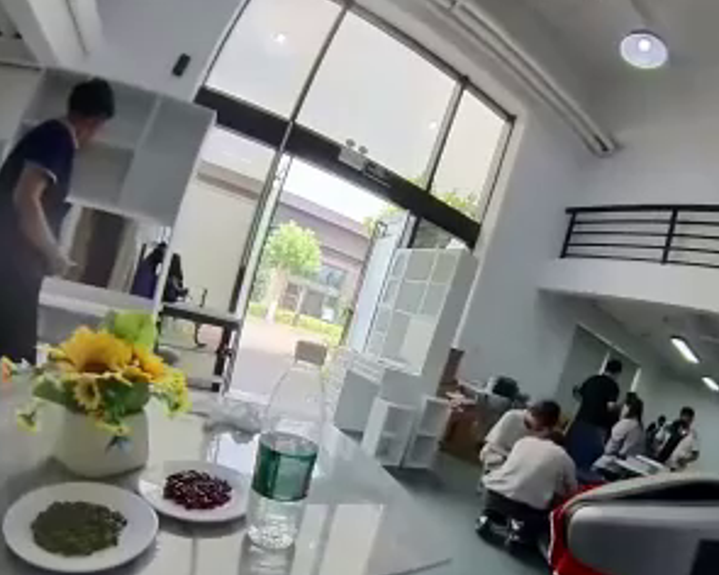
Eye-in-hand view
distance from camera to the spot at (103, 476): 386 millimeters
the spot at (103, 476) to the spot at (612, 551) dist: 533 millimeters
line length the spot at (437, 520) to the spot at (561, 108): 5221 millimeters
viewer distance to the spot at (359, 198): 4355 millimeters
